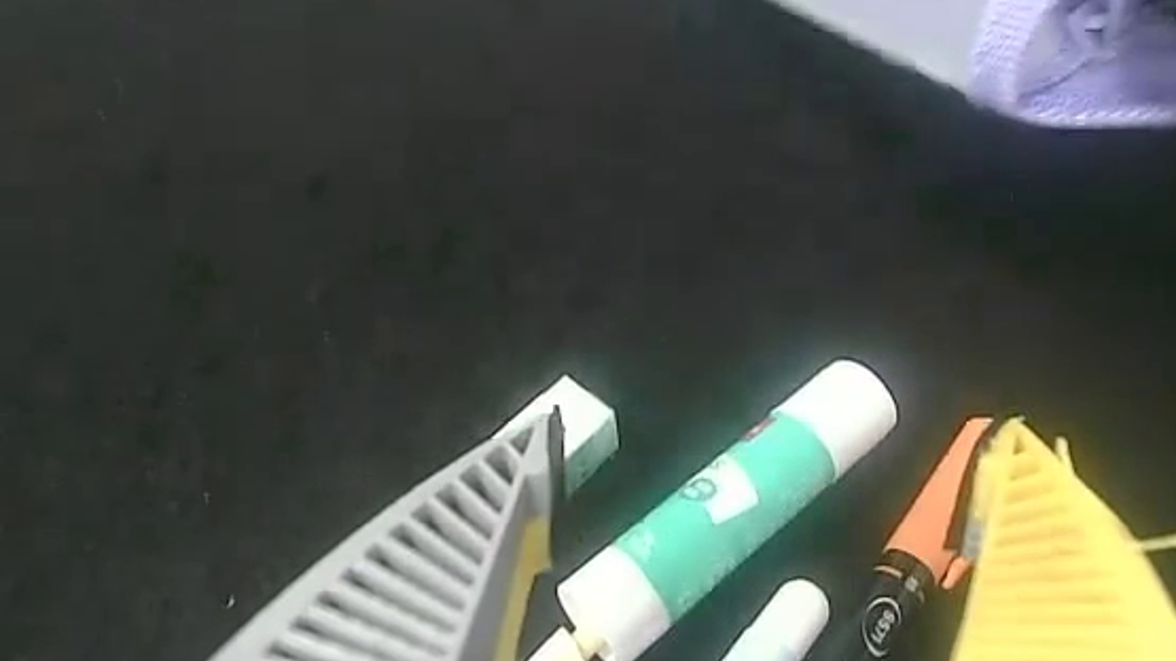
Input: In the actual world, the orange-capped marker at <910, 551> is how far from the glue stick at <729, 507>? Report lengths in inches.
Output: approx. 1.5 in
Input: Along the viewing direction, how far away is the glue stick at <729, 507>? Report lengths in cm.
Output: approx. 19.8 cm
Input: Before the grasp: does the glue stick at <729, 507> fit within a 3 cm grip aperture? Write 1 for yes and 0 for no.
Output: 1
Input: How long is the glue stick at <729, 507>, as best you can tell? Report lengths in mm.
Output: approx. 86 mm
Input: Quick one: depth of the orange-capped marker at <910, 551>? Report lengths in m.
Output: approx. 0.197 m
